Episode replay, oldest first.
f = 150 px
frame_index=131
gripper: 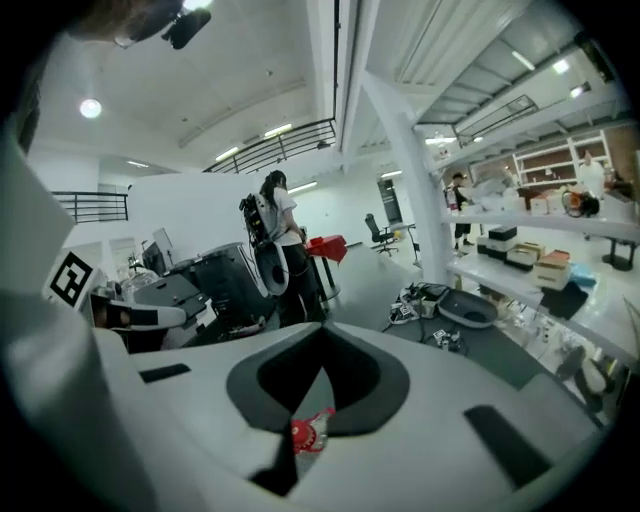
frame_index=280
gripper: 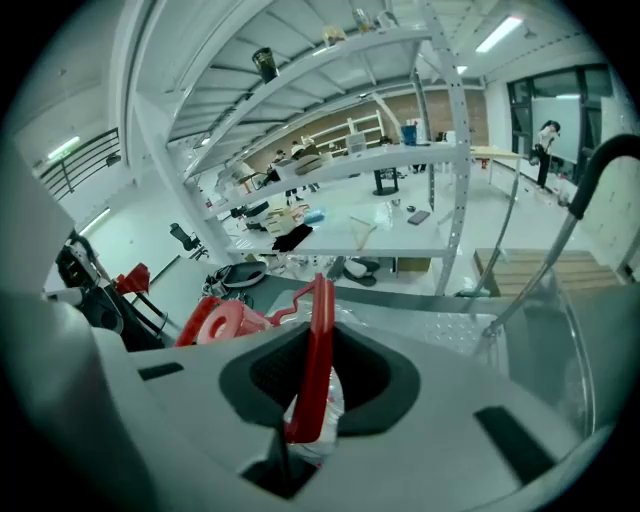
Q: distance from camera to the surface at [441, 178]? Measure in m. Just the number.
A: 2.73
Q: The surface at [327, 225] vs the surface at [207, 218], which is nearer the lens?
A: surface at [327, 225]
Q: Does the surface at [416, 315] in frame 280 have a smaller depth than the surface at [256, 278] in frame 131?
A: yes
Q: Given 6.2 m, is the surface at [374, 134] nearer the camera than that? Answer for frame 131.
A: yes
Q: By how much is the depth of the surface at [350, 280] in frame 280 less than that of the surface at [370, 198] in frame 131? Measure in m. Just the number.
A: 3.54
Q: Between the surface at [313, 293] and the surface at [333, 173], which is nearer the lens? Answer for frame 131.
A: surface at [313, 293]
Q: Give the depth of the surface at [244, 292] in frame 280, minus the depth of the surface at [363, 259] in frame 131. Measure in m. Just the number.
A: -1.97
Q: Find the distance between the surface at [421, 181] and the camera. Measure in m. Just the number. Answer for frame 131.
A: 1.05
